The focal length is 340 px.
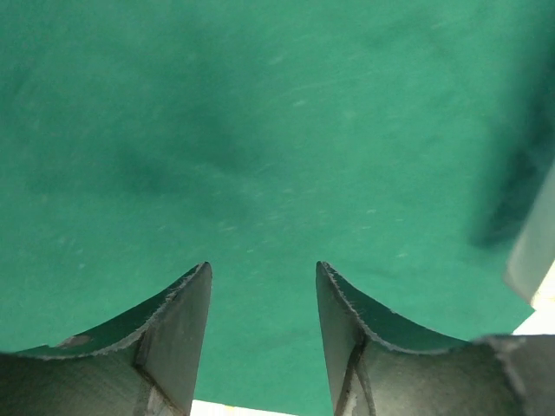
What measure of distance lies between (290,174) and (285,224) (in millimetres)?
33

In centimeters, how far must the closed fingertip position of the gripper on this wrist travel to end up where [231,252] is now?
6.4

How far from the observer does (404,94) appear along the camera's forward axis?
193 mm

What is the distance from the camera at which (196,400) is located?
0.869 ft

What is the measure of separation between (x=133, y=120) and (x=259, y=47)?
0.07 metres

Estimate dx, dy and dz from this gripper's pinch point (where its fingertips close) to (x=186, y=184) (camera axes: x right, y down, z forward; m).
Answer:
(-0.043, -0.038, 0.030)

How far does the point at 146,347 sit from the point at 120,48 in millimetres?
127

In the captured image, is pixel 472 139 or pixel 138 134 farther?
pixel 472 139

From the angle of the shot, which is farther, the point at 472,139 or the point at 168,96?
the point at 472,139

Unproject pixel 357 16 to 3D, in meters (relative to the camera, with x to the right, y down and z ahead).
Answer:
(0.037, -0.096, 0.166)

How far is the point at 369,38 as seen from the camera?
0.17 m

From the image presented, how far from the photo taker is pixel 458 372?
39mm

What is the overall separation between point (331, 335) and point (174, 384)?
47mm

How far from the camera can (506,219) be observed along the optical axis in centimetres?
27.4

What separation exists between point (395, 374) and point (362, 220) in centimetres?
18.2

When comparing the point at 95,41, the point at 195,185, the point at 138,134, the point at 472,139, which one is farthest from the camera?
the point at 472,139

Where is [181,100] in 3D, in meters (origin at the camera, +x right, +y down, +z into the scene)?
(-0.048, -0.052, 0.158)

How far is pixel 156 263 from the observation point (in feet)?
0.64

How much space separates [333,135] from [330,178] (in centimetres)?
2.6

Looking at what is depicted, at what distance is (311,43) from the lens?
16.5 centimetres

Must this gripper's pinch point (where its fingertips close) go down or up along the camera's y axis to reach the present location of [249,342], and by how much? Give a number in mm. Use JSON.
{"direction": "down", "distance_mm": 74}

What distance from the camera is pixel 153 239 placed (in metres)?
0.19

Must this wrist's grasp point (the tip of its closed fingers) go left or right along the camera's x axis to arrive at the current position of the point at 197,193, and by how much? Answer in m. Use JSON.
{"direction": "left", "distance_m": 0.038}

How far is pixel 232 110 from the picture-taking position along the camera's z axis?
0.17 metres

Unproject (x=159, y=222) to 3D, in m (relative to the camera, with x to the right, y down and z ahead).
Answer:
(-0.067, 0.006, 0.183)

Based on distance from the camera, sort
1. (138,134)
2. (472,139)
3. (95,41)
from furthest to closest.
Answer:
(472,139)
(138,134)
(95,41)
